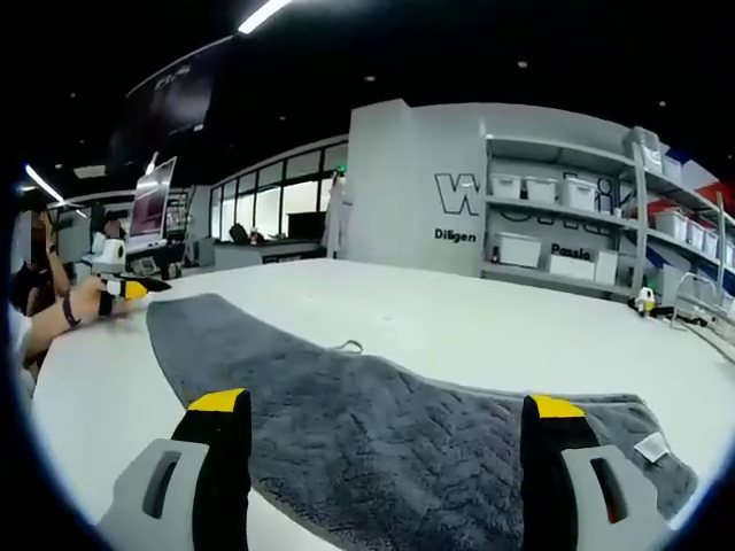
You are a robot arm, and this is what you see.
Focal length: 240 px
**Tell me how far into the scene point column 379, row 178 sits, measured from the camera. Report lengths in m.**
roughly 2.69 meters

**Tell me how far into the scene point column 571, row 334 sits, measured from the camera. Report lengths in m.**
roughly 0.35 meters

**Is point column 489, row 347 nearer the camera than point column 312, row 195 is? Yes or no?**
yes

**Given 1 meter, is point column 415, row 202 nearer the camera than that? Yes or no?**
no

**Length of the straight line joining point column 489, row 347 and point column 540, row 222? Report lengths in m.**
roughly 2.39 meters

